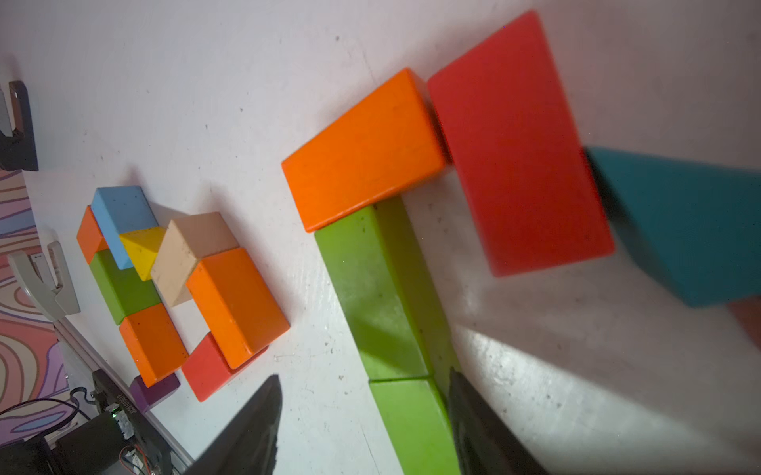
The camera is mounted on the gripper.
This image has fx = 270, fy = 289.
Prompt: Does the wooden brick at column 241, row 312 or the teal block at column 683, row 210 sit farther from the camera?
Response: the wooden brick

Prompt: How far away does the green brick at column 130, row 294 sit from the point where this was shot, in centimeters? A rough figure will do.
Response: 25 cm

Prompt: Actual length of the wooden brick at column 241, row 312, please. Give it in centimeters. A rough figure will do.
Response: 6 cm

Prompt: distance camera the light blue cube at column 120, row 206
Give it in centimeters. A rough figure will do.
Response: 22 cm

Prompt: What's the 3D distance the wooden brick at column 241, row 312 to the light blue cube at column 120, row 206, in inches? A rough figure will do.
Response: 6 in

